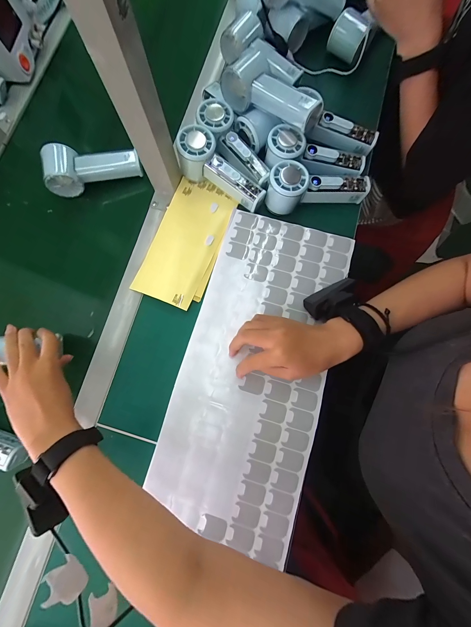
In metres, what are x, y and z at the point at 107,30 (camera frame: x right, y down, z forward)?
(-0.111, -0.246, 0.222)

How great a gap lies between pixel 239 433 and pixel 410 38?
669 millimetres

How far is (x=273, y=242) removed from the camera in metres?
0.401

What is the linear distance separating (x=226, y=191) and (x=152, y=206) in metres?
0.128

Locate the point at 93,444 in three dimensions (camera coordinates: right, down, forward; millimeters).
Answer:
(-165, 153, 294)

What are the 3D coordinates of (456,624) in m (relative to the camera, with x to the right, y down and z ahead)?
(0.136, 0.192, 0.158)

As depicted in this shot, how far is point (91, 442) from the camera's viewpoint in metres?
0.294

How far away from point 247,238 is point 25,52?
52.7 centimetres

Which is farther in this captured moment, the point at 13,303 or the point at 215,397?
the point at 13,303

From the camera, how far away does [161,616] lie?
19.8 cm

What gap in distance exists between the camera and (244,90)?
14.92 inches

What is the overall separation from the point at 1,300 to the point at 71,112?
46.2cm

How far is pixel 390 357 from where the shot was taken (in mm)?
317

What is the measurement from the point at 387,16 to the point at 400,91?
0.314 feet

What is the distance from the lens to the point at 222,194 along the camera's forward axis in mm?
423

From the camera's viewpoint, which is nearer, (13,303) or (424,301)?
(424,301)

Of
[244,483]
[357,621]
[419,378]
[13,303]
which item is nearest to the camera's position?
[357,621]

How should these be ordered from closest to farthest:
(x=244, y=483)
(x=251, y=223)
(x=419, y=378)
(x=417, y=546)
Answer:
(x=417, y=546) < (x=419, y=378) < (x=244, y=483) < (x=251, y=223)

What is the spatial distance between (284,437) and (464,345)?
223 millimetres

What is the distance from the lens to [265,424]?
13.44 inches

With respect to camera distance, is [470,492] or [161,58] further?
[161,58]

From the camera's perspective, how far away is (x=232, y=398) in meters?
0.347

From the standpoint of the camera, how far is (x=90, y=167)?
40.9 cm
